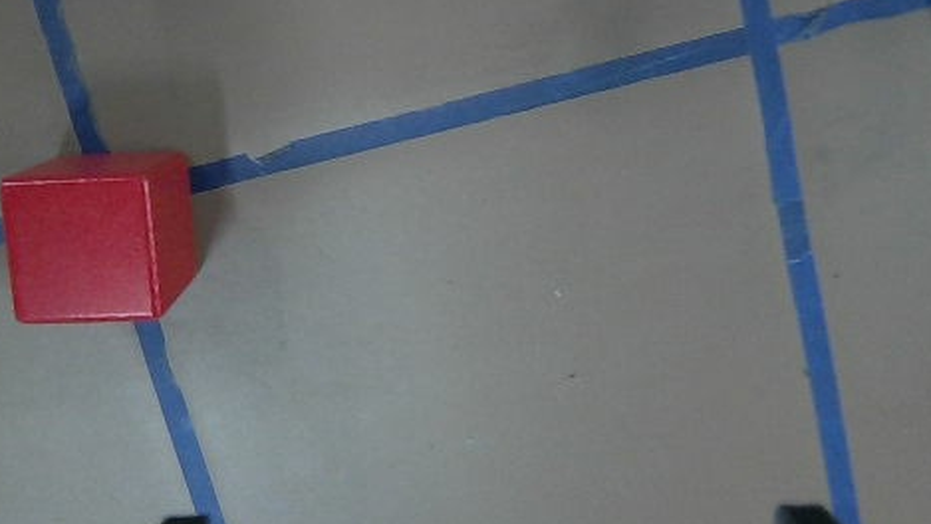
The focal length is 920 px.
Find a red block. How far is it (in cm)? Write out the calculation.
Position in the image: (100, 227)
Opposite edges: (8, 249), (194, 228)
Apparent size = sqrt((194 - 8)^2 + (249 - 228)^2) = 187 px
True size: about 6.3 cm
Depth = focal length * true size / apparent size = 920 * 6.3 / 187 = 31.0 cm
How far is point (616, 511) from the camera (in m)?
0.37
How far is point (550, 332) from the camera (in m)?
0.35
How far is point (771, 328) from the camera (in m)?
0.35
